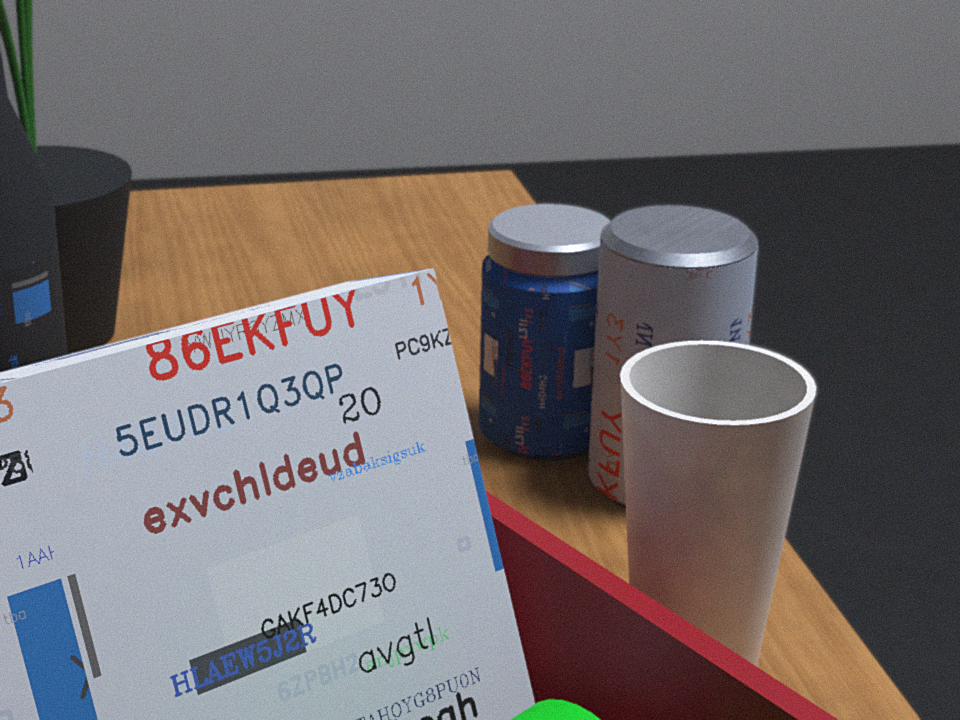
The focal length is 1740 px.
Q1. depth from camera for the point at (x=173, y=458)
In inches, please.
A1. 19.7

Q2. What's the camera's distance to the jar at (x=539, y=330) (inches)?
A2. 30.2

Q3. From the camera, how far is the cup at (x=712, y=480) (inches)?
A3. 23.4

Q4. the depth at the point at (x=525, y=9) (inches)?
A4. 130.5

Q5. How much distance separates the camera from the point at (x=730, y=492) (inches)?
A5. 23.5

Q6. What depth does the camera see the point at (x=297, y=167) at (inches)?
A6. 132.3

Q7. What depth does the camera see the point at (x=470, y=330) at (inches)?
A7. 36.7

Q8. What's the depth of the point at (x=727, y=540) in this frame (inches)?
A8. 23.9

